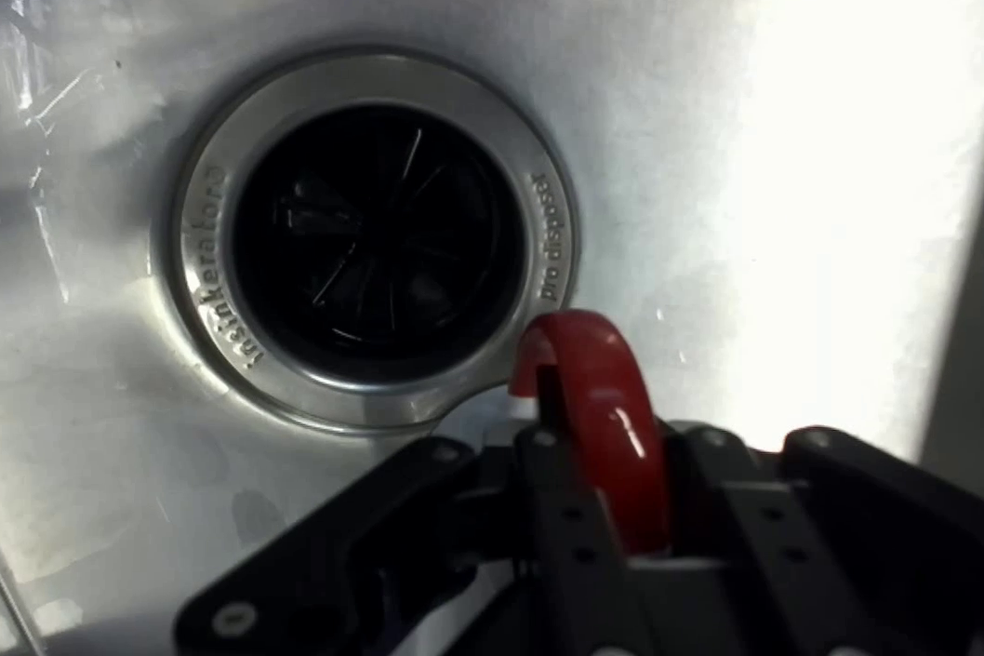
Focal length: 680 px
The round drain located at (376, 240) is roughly 0.11 meters across.
